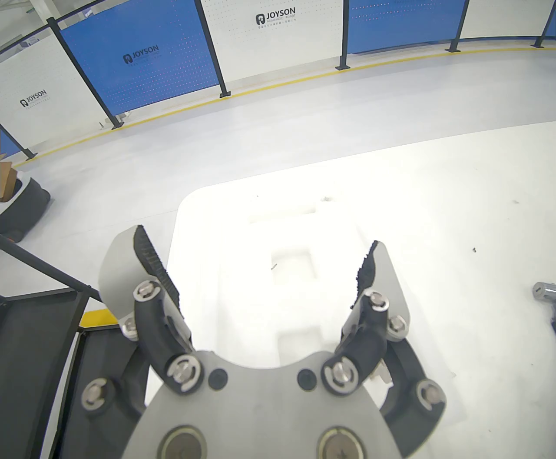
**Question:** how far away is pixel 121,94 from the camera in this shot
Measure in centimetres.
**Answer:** Approx. 236.4 centimetres

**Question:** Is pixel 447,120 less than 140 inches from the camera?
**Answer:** Yes

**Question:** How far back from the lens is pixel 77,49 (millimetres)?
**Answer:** Approx. 1957 millimetres

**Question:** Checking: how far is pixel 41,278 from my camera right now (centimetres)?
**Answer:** Approx. 124.9 centimetres

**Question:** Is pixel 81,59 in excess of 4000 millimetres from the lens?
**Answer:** No

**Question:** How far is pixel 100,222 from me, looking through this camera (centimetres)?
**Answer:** Approx. 146.0 centimetres

